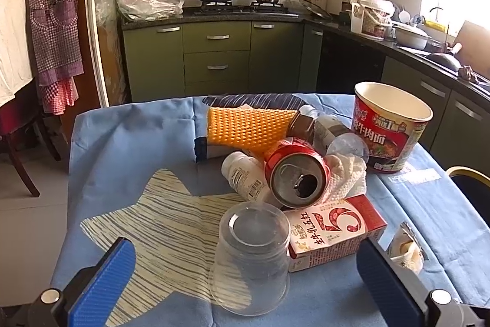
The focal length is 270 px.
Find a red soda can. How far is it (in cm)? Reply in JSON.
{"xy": [296, 174], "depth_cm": 25.3}
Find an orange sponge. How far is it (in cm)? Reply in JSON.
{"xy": [248, 129], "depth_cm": 36.4}
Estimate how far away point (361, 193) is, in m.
0.308
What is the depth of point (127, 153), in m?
0.407
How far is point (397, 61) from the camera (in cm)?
98.0
